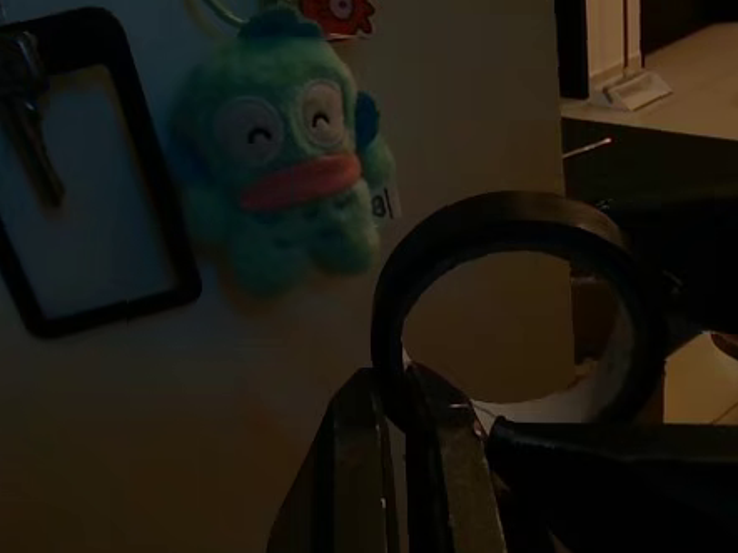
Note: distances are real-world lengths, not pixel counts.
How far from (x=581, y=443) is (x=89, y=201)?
20.6 cm

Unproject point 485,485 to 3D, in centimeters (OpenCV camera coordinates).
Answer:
(1.4, 2.5, 7.9)

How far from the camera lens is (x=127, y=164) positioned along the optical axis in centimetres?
23.7

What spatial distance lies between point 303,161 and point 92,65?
7.6cm

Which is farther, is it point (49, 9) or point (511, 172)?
point (511, 172)

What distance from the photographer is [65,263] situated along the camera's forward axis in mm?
239

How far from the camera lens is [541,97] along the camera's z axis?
344 mm

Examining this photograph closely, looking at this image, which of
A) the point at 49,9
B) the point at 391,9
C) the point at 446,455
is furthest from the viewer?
the point at 391,9

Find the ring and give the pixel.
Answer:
(508,216)

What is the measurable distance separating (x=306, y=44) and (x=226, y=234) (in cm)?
7.4

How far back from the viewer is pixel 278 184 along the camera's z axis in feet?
0.779

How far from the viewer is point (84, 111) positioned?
0.223 metres

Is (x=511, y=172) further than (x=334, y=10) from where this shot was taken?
Yes

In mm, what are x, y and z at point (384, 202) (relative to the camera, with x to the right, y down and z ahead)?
(6, -30, 278)

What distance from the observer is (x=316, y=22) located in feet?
0.826

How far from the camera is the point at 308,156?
239 mm

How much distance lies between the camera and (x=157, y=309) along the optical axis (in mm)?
260

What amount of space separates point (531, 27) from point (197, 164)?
7.18 inches
